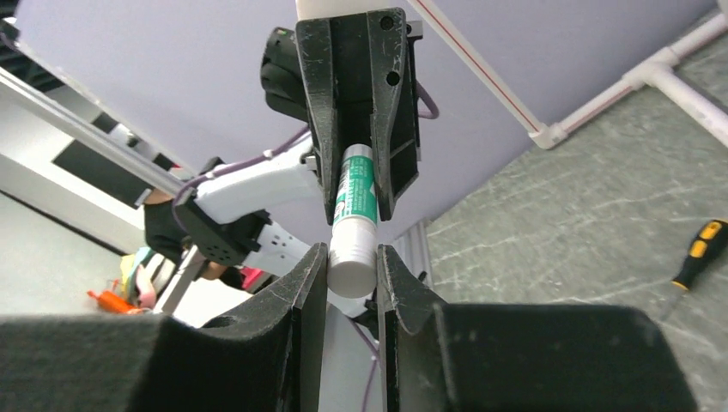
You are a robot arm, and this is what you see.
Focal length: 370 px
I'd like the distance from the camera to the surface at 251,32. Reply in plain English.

The depth of the surface at 251,32 is 68 cm.

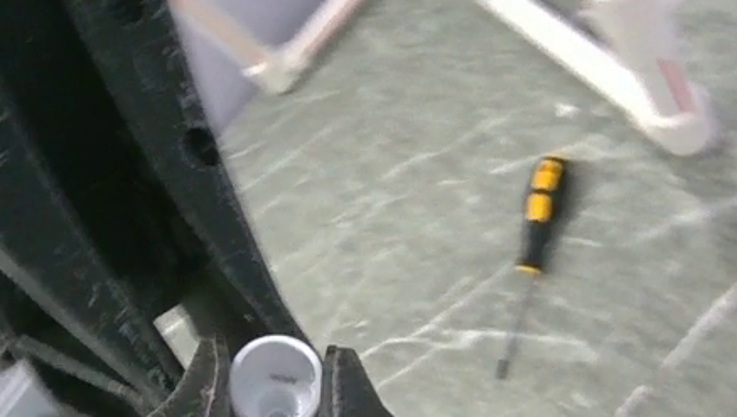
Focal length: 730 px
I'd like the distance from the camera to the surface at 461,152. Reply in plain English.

The depth of the surface at 461,152 is 60 cm.

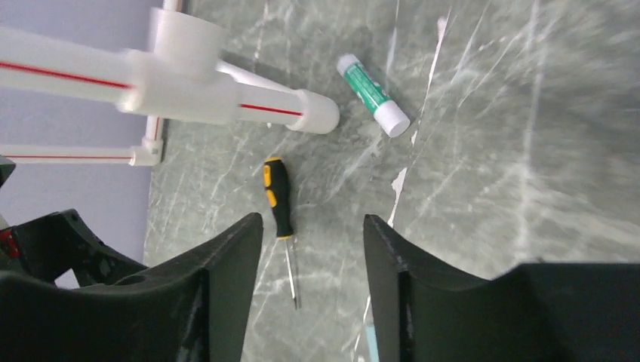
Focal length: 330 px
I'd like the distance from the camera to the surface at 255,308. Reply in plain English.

The depth of the surface at 255,308 is 40 cm.

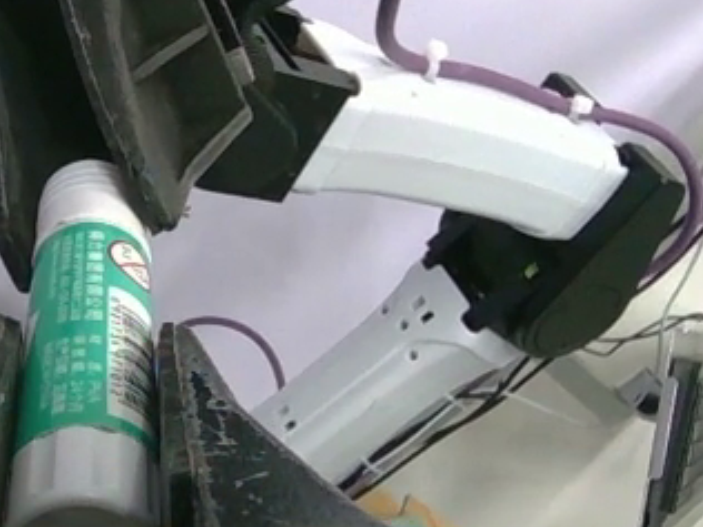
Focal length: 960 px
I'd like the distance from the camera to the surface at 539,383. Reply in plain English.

The depth of the surface at 539,383 is 102 cm.

